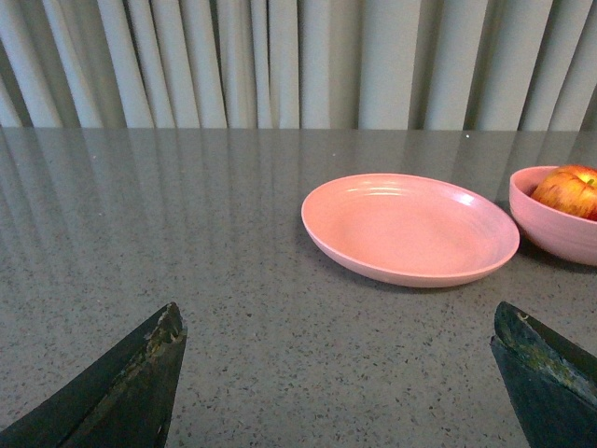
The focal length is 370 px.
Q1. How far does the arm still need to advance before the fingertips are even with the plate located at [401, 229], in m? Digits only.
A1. 0.244

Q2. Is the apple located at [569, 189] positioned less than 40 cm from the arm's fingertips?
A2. Yes.

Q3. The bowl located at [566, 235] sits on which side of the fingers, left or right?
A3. right

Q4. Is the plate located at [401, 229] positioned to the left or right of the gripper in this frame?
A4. right

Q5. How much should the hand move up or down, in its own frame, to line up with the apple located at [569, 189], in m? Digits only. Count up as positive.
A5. -0.062

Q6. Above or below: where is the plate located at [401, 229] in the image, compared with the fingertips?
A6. Above.

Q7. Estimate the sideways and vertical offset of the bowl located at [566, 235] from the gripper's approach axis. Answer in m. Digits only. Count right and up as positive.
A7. (0.206, -0.082)

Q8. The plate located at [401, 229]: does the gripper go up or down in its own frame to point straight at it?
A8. down

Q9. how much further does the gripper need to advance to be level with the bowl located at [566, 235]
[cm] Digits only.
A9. 17.4

